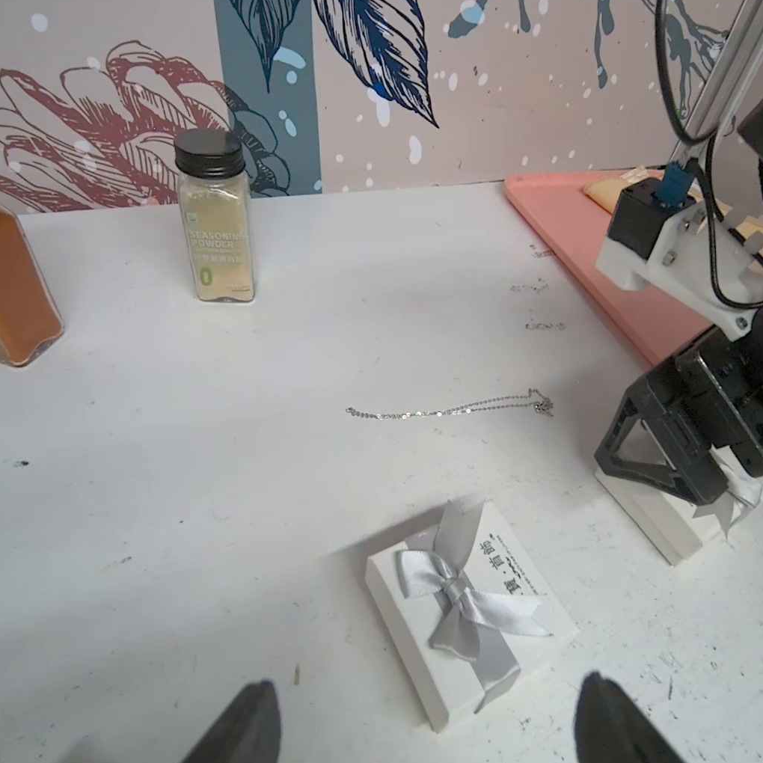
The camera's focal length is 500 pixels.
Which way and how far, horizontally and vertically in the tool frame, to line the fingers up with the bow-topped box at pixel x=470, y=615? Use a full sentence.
The gripper should go 1.9 cm to the right and 8.4 cm down.
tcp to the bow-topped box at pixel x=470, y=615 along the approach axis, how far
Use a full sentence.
The axial distance from the jaws to the bow-topped box at pixel x=470, y=615 is 9.8 cm.
